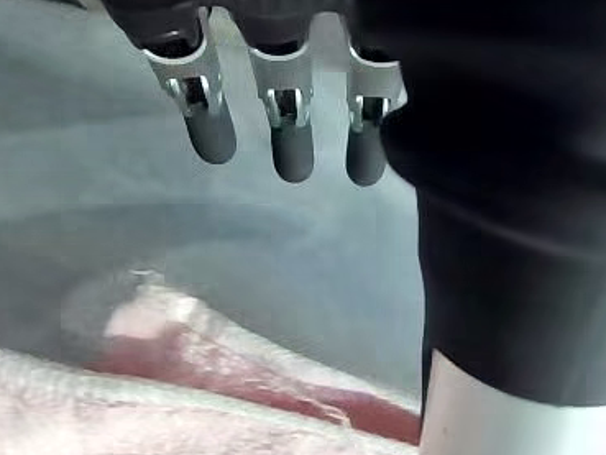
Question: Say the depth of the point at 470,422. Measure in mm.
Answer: 66 millimetres.

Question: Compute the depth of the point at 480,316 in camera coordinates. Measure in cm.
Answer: 6.0 centimetres.

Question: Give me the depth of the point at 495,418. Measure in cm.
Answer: 6.3 centimetres.

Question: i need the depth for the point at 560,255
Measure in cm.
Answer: 5.1 centimetres.

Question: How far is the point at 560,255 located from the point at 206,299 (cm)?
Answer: 14.9 centimetres.

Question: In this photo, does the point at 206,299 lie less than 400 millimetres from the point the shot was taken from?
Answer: Yes.

